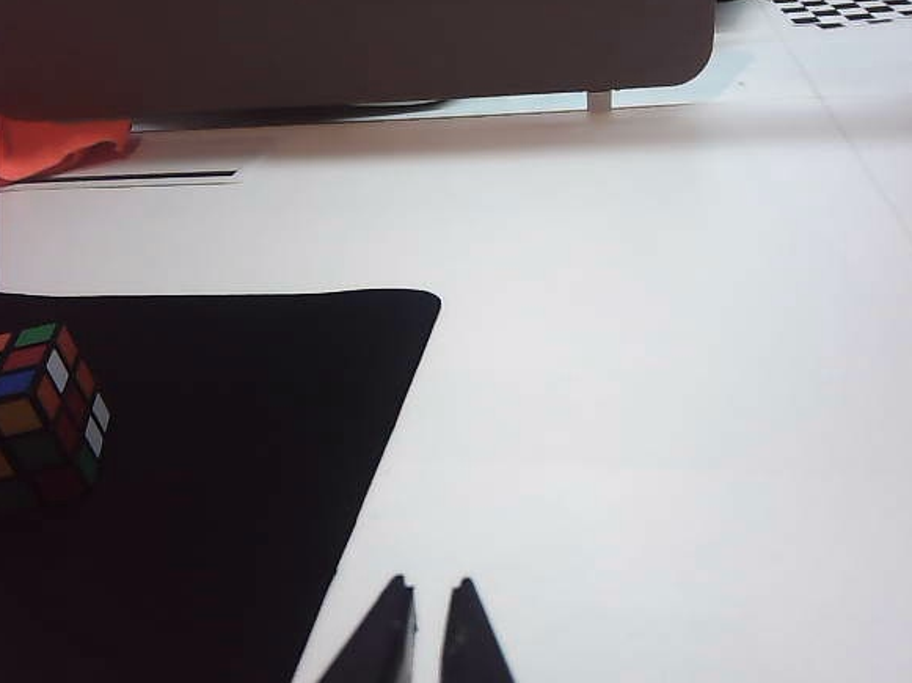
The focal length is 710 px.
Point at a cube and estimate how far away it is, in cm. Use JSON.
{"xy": [49, 410], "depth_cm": 29.1}
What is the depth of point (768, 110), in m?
0.649
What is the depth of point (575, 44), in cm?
65.3
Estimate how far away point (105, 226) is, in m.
0.570
